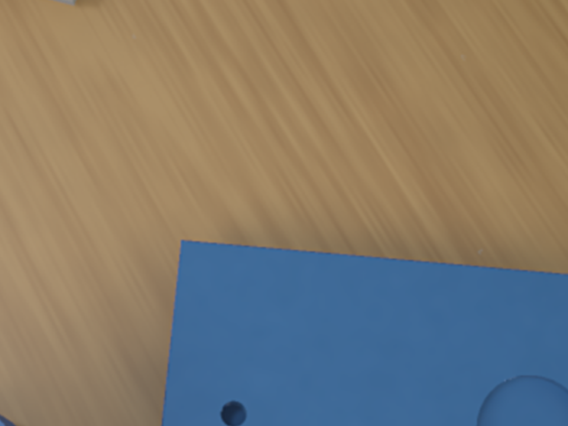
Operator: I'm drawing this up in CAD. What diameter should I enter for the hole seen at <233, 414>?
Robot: around 7 mm
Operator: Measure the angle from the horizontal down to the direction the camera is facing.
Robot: around 71 deg
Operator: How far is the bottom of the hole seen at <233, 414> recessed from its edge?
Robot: around 8 mm
